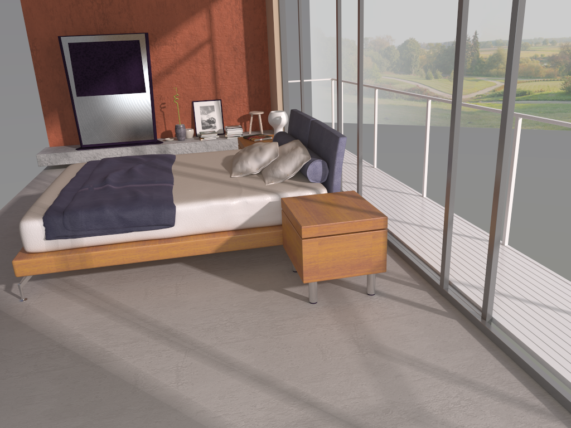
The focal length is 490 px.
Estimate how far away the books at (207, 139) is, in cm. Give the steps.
Endpoints: (200, 139), (217, 138)
Physical span ≈ 26.8 cm
Apparent span = √((217 - 200)² + (139 - 138)²) = 17 px
Depth = focal length · physical span / apparent span = 490 · 26.8 / 17 = 772.5 cm
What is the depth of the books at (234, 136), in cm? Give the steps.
Endpoints: (225, 136), (242, 135)
Physical span ≈ 27.2 cm
Apparent span = √((242 - 225)² + (136 - 135)²) = 17 px
Depth = focal length · physical span / apparent span = 490 · 27.2 / 17 = 784.0 cm
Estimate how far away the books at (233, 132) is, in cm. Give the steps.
Endpoints: (226, 134), (242, 132)
Physical span ≈ 26.4 cm
Apparent span = √((242 - 226)² + (134 - 132)²) = 16 px
Depth = focal length · physical span / apparent span = 490 · 26.4 / 16 = 808.5 cm
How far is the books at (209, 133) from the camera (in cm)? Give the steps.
Endpoints: (199, 133), (216, 133)
Physical span ≈ 27.7 cm
Apparent span = 216 - 199 = 17 px
Depth = focal length · physical span / apparent span = 490 · 27.7 / 17 = 798.4 cm
